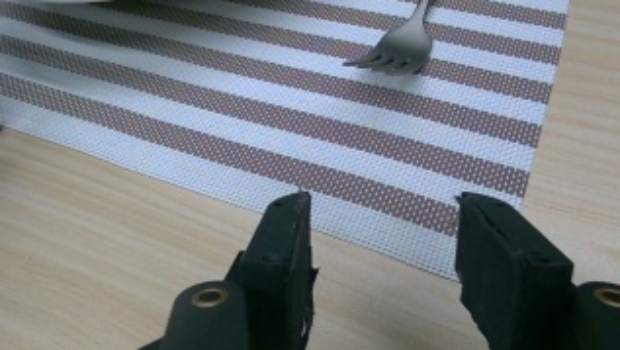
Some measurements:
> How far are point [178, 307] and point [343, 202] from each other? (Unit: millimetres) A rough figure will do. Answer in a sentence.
Taking depth into account, point [178, 307] and point [343, 202] are 94 millimeters apart.
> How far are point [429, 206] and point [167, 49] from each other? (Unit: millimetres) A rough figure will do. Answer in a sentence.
Taking depth into account, point [429, 206] and point [167, 49] are 149 millimeters apart.
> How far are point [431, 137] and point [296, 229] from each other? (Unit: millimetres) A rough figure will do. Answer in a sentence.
Taking depth into account, point [431, 137] and point [296, 229] are 98 millimeters apart.
